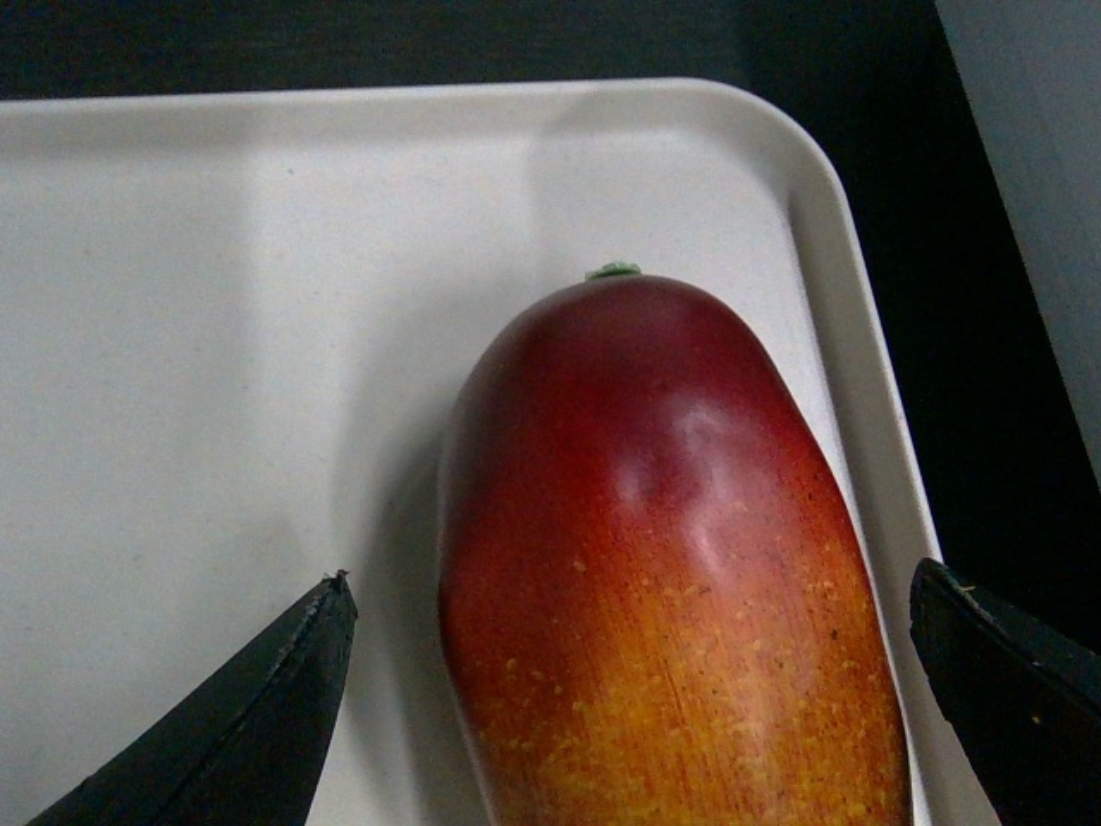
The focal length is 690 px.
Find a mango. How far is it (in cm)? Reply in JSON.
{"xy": [671, 570], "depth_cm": 7.5}
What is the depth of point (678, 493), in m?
0.078
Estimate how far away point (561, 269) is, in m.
0.143
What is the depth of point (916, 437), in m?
0.142
